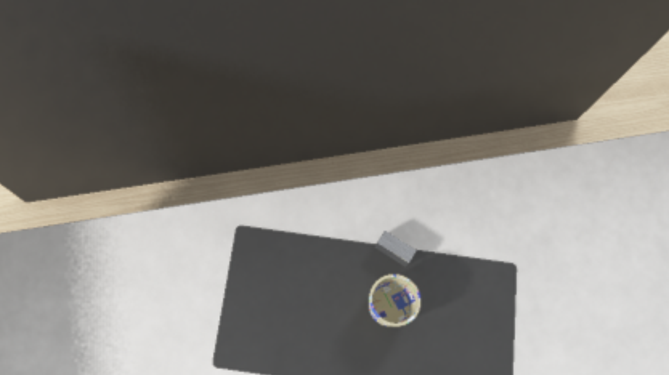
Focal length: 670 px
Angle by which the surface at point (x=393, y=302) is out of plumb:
90 deg
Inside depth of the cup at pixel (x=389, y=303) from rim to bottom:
2 inches
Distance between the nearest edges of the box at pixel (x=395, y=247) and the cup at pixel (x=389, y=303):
1 inch
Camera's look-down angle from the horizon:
72 deg
